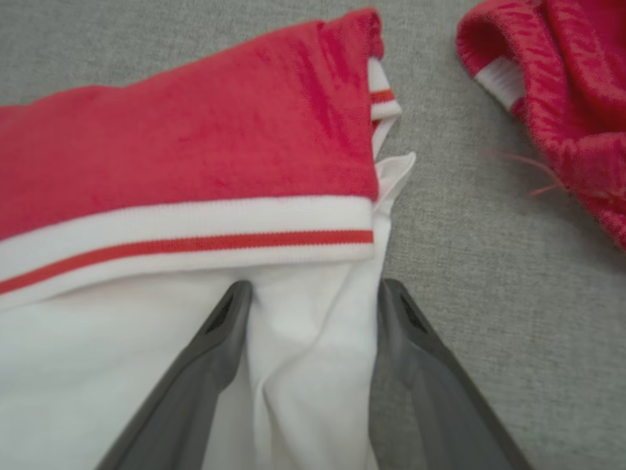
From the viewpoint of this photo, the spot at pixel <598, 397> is 9.1 centimeters away.
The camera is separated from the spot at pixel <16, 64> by 10.7 centimeters.
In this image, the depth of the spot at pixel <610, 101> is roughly 7.3 centimeters.
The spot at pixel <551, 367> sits 9.2 centimeters from the camera.
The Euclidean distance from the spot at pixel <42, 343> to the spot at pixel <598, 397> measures 16.5 centimeters.
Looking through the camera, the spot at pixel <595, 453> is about 8.9 centimeters away.
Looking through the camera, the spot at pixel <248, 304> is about 9.1 centimeters away.
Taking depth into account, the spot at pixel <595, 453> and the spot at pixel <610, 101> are 9.8 centimeters apart.
